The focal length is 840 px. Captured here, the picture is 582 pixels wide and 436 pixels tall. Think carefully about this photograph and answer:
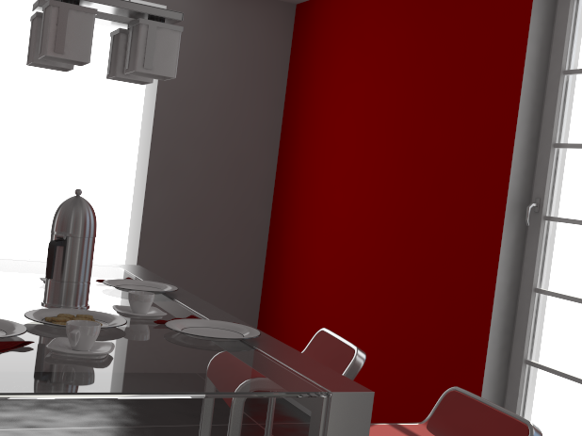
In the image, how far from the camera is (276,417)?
4.88m

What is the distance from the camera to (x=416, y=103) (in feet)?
14.0

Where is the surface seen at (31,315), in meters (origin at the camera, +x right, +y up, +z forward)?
(-0.55, -0.21, 1.81)

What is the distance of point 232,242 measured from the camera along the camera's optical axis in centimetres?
574

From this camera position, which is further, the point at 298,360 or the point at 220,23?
the point at 220,23

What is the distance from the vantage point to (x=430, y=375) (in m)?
3.95

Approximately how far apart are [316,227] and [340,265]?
1.33 feet

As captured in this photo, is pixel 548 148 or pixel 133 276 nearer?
pixel 133 276

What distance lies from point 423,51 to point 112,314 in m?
2.73

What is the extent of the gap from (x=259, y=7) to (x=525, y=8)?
8.18 ft

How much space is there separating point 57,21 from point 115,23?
0.28 m

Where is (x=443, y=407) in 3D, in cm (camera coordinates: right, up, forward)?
(42, -53, 231)

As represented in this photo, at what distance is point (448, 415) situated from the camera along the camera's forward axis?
2274 mm

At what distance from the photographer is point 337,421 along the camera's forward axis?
4.93 ft

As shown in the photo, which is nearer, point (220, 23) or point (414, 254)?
point (414, 254)

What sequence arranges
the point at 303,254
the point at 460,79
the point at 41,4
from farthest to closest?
1. the point at 303,254
2. the point at 460,79
3. the point at 41,4

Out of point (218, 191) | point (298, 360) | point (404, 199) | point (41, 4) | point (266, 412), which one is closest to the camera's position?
point (298, 360)

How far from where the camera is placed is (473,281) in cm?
372

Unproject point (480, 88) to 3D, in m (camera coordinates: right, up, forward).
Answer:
(0.87, 0.59, 3.80)

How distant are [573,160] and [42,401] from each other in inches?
122

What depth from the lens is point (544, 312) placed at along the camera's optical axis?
3.46m

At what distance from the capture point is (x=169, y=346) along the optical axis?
5.66ft

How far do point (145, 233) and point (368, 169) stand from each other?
1647mm
